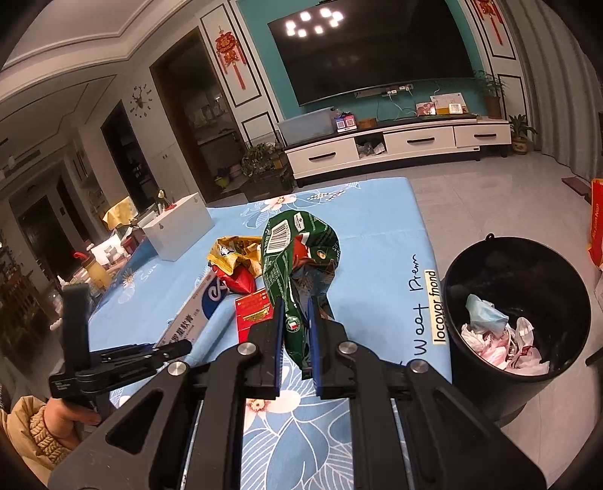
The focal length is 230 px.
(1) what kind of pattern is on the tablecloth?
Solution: it has a flower pattern with white line drawings.
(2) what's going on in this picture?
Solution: a black gripper is holding a shiny green wrapper over a table with a blue flowered cloth, with a black trash bin beside it and a living room with a big tv behind.
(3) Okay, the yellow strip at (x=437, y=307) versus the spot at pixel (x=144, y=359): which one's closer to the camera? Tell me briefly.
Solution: That's the spot at pixel (x=144, y=359).
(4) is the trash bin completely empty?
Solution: no, there's some crumpled trash inside it.
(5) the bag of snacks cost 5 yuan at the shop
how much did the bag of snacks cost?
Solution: 5 yuan
